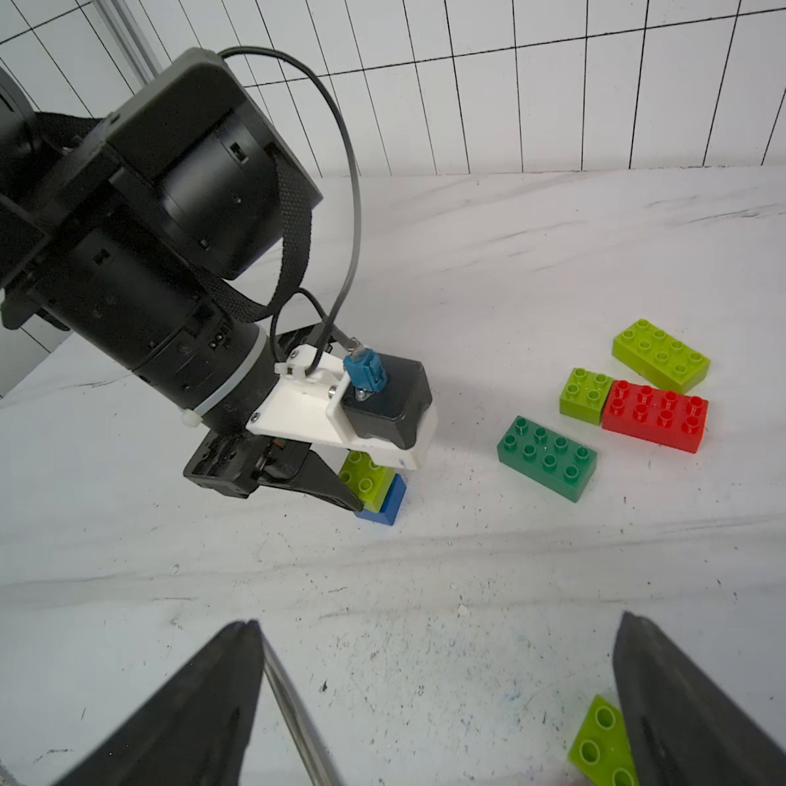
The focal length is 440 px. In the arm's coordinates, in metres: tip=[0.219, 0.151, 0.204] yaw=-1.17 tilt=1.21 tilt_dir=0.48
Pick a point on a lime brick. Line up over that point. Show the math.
Lime brick: pixel (650, 350)
Spot straight below the gripper: (512, 750)
Gap right in the picture ≈ 0.136 m
Gap up in the picture ≈ 0.233 m
Picture right, in the arm's axes = (cos(yaw), sin(yaw)) = (cos(-1.17), sin(-1.17)) = (0.390, -0.921)
Picture up, in the arm's axes = (-sin(yaw), cos(yaw)) = (0.921, 0.390)
Move = gap right × picture right + gap up × picture up = 0.136 × (0.390, -0.921) + 0.233 × (0.921, 0.390) = (0.268, -0.034) m
New position = tip + move = (0.219, 0.151) + (0.268, -0.034) = (0.487, 0.117) m
Distance to move = √(0.268² + (-0.034)²) = 0.270 m
Lined up to begin with (within 0.02 m)? 0.270 ≥ 0.02, so no
